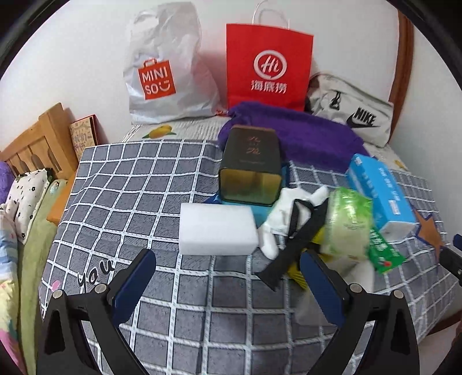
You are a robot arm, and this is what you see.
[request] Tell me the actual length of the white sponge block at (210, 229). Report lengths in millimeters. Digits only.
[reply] 79
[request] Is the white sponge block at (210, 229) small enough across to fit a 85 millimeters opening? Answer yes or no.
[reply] Yes
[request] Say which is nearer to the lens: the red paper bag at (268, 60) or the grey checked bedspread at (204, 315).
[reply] grey checked bedspread
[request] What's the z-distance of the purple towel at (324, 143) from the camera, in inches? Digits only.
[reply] 14.3
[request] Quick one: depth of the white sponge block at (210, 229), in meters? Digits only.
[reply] 0.175
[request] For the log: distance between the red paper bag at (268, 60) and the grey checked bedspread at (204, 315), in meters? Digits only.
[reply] 0.522
